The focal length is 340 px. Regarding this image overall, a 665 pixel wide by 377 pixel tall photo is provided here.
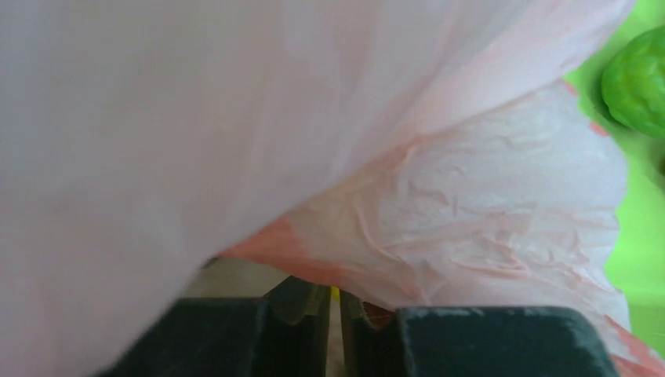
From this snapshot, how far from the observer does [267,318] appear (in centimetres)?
3.9

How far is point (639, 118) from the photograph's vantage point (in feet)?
0.695

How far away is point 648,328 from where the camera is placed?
8.46 inches

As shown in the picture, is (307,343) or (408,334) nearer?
(408,334)

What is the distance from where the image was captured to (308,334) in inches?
2.38

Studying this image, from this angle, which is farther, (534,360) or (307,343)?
(307,343)

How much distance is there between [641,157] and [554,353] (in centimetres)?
30.1

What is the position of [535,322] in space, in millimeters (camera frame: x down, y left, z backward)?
(12, -19, -33)

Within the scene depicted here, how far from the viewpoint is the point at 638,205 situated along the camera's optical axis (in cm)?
24.6

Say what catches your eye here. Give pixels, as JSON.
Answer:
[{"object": "bag", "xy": [470, 195]}]

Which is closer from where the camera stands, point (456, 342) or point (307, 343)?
point (456, 342)

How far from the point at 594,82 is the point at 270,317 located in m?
0.292

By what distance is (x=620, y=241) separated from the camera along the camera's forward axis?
0.241 meters

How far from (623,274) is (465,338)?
287mm

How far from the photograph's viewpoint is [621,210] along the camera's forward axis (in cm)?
24.2

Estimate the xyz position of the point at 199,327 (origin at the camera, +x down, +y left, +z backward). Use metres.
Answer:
(0.013, 0.013, -0.032)

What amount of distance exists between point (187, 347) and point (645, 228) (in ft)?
1.057

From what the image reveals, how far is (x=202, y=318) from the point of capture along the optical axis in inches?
1.30
